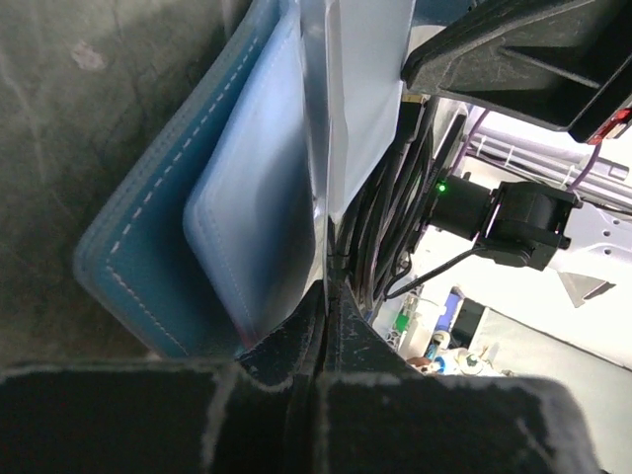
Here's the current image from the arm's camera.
1. Range to the spot at 178,287 in cm? Answer in JSON.
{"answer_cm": 8.2}
2. What's the camera's distance to the spot at 584,158 in cm? Answer in JSON.
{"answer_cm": 72.0}
3. Seen from the camera, which is farther off, the spot at 488,181 or the spot at 136,223? Answer in JSON.
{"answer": "spot at 488,181"}
4. Range to the spot at 542,313 in cm? Answer in JSON.
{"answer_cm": 248.8}
